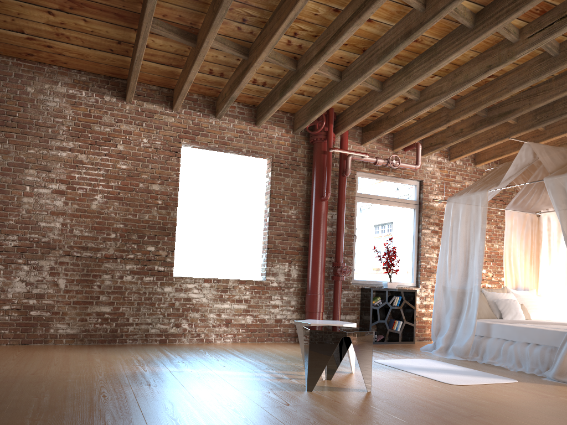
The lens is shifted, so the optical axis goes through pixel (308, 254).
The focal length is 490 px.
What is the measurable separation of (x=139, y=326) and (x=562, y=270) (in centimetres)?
589

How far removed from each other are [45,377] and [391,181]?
5.82 meters

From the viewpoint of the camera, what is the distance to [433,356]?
6261 mm

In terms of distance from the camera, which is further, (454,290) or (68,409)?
(454,290)

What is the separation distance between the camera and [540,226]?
7483 millimetres

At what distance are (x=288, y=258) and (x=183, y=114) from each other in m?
2.47

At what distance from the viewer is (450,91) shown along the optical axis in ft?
19.2

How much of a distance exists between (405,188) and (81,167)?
16.1 feet

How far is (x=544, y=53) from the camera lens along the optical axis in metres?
5.38

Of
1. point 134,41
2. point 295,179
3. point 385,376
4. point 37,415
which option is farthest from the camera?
point 295,179

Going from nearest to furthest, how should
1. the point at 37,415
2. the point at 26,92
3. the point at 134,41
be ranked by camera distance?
the point at 37,415
the point at 134,41
the point at 26,92

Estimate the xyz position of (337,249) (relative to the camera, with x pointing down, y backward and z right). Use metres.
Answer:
(-0.08, -7.22, 0.44)

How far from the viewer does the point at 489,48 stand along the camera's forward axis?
5.33 metres

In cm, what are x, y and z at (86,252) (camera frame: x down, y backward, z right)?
(-3, -601, -273)

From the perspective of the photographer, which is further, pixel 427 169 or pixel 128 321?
pixel 427 169

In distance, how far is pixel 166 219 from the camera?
643 centimetres

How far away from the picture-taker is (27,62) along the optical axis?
5.83m

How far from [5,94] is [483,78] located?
5513 millimetres

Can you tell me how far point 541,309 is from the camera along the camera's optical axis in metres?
6.98

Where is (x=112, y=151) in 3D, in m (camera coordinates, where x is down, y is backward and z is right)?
(-1.31, -6.19, -2.48)

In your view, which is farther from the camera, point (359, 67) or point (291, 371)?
point (359, 67)

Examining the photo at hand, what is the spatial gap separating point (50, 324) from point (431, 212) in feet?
19.4

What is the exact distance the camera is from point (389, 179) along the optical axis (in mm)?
8014
